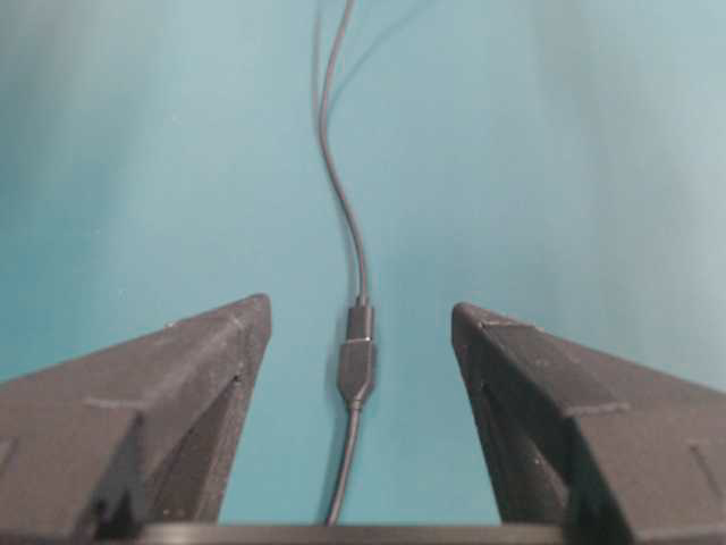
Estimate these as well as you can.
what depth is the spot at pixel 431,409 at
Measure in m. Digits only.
0.351

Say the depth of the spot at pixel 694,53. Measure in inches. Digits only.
18.2

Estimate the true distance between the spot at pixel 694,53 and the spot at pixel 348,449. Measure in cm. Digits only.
33.8

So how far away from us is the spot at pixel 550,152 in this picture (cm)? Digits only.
42.6

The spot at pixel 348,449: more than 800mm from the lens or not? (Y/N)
N

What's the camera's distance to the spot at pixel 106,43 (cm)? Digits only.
48.5

